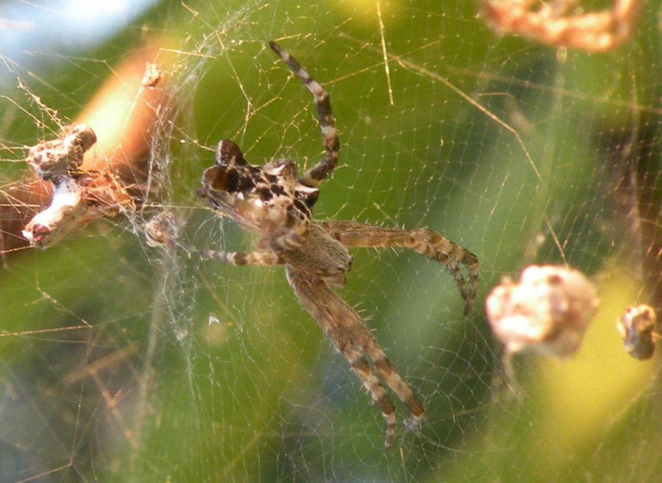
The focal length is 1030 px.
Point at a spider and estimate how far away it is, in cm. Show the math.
Pixel: (323, 247)
Edge pixels: (230, 141), (422, 416)
Apparent size = √((422 - 230)² + (416 - 141)²) = 335 px
True size ≈ 1.9 cm
Distance from the camera = focal length × true size / apparent size = 1030 × 1.9 / 335 = 5.8 cm
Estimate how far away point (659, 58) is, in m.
0.06
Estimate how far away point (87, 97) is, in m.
0.06
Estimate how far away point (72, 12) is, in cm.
6.2
